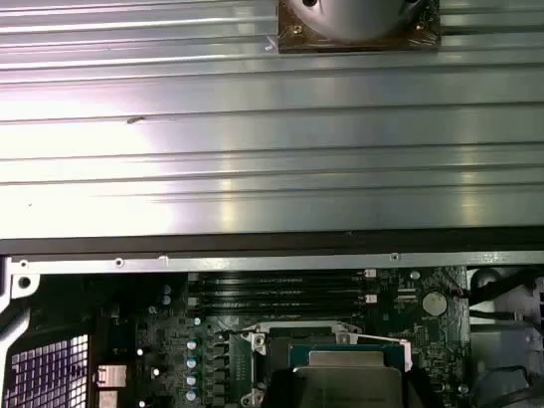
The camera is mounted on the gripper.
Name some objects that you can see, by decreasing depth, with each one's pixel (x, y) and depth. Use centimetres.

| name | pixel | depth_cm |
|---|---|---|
| black cable | [485, 374] | 34.1 |
| black RAM slot | [262, 311] | 33.8 |
| black RAM slot | [290, 302] | 33.7 |
| black RAM slot | [344, 274] | 33.7 |
| black RAM slot | [327, 288] | 33.7 |
| black RAM slot | [332, 296] | 33.6 |

